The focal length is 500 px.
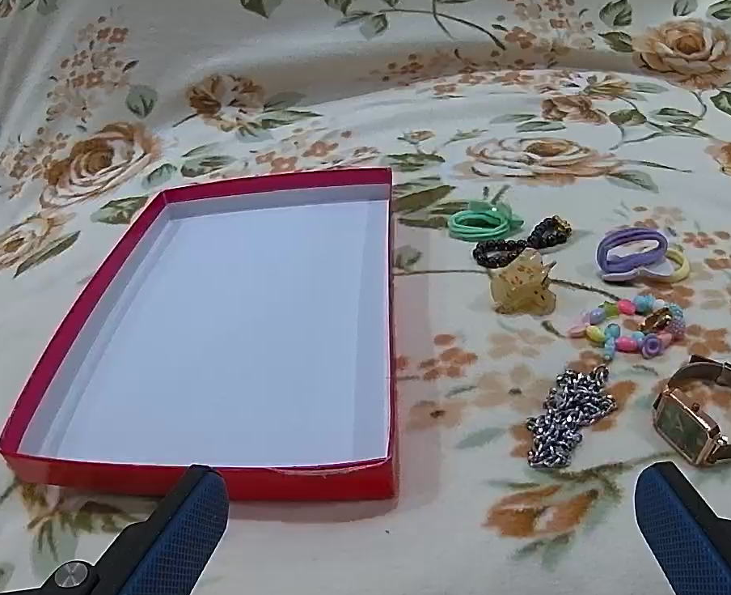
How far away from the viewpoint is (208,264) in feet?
1.210

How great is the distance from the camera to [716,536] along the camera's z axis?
6.6 centimetres

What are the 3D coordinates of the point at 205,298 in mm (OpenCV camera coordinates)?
(-111, 0, 333)

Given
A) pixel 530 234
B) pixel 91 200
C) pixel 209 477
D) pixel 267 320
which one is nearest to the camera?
pixel 209 477

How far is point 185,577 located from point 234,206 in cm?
37.6

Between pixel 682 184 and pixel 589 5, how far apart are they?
15.41 inches

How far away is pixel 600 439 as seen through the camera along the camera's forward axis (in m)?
0.197

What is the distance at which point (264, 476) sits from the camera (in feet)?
0.608

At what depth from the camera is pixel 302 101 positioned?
626mm

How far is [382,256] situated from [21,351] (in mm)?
309

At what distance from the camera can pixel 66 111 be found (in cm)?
57.6

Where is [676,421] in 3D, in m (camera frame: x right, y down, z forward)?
(0.133, 0.053, 0.180)

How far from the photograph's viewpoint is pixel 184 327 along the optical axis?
1.018 feet

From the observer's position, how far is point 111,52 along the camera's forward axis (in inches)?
22.10

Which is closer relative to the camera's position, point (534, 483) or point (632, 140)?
point (534, 483)

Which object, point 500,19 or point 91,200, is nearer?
point 91,200

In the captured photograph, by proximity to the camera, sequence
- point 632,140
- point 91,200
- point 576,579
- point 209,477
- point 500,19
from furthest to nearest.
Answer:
1. point 500,19
2. point 91,200
3. point 632,140
4. point 576,579
5. point 209,477

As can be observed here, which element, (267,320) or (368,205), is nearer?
(267,320)

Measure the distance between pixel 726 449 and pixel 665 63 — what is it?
0.655 metres

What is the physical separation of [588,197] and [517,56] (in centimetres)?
34.7

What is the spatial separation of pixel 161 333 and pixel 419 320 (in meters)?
0.168

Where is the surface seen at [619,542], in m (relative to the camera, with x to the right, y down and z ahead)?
(0.090, 0.090, 0.148)

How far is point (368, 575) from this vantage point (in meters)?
0.162
